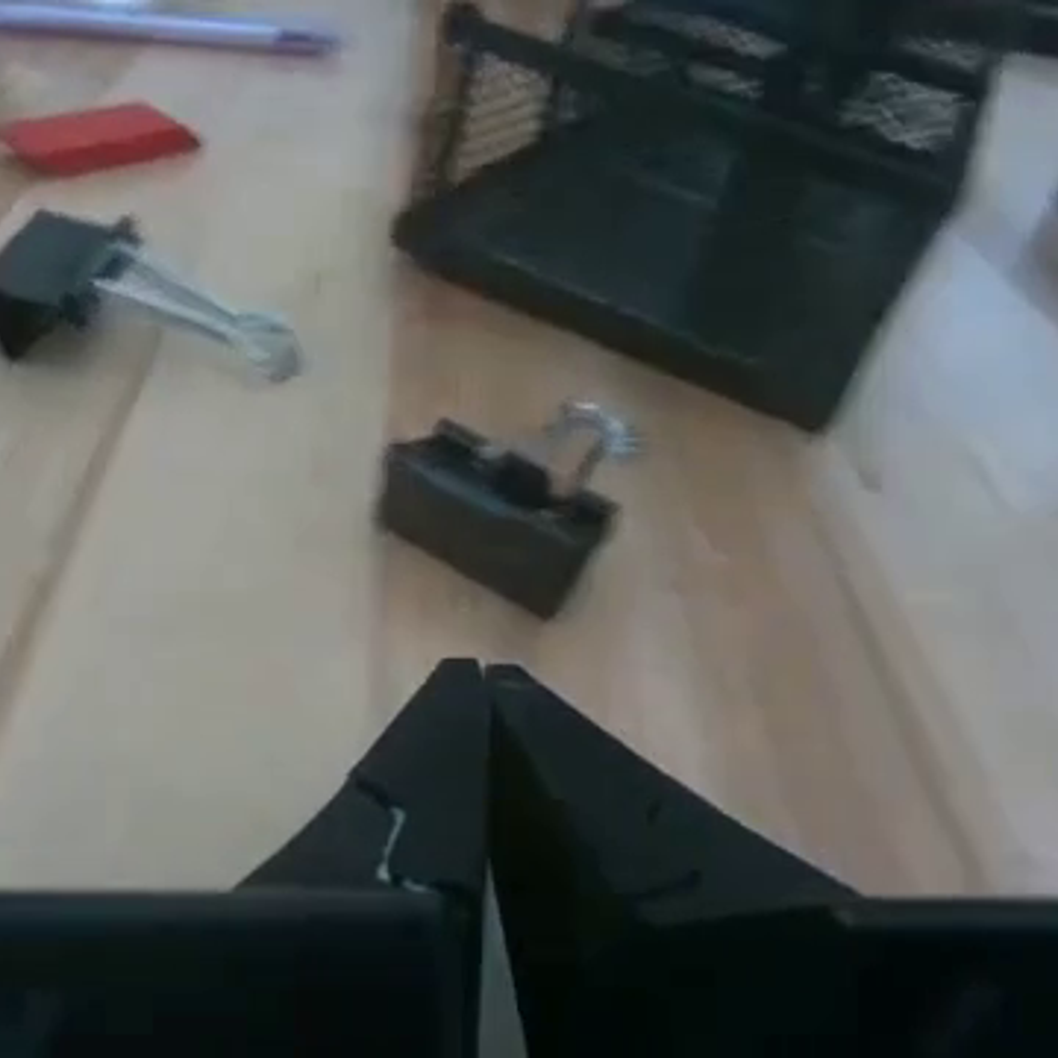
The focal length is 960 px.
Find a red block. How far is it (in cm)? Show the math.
Location: (101, 133)
Edge pixels: (7, 153), (190, 126)
Apparent span = √((190 − 7)² + (153 − 126)²) = 185 px
Actual span ≈ 4.8 cm
Distance = focal length × actual span ÷ apparent span = 960 × 4.8 ÷ 185 = 24.9 cm
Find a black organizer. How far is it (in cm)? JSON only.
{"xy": [712, 177], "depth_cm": 28.0}
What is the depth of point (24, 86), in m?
0.271
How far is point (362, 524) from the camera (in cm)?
15.1
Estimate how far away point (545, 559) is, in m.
0.136
